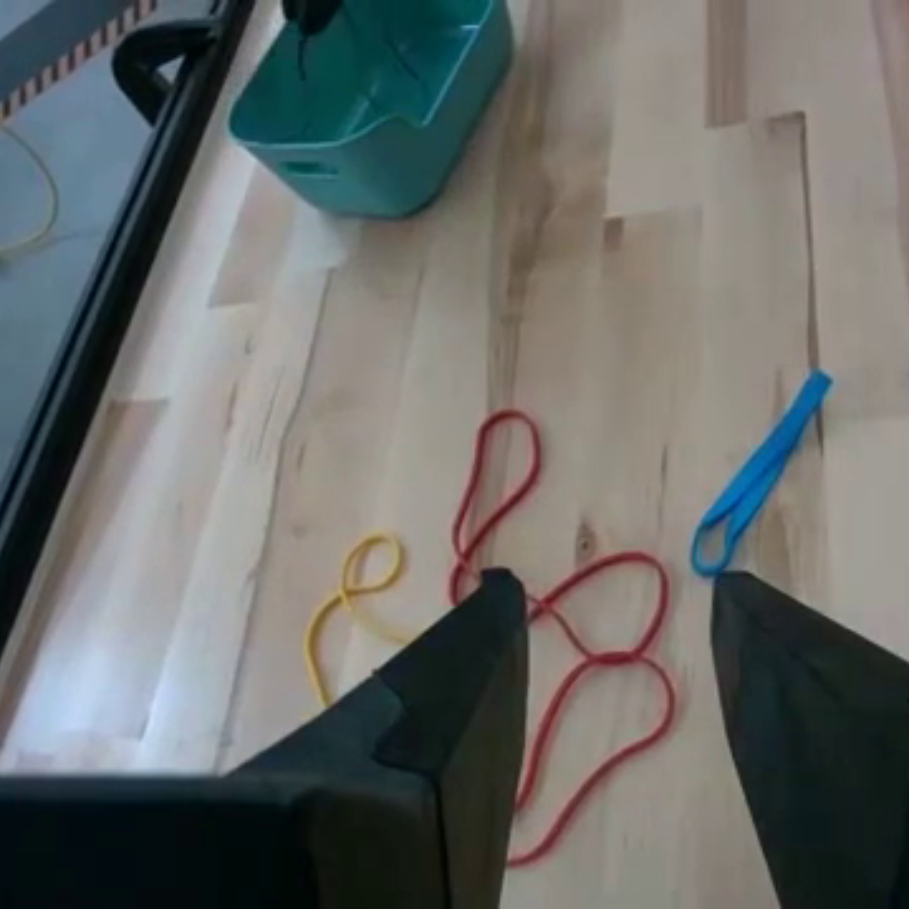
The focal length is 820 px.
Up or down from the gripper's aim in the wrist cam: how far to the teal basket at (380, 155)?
up 0.060 meters
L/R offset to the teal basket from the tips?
left 0.087 meters
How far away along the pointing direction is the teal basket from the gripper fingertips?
0.298 meters
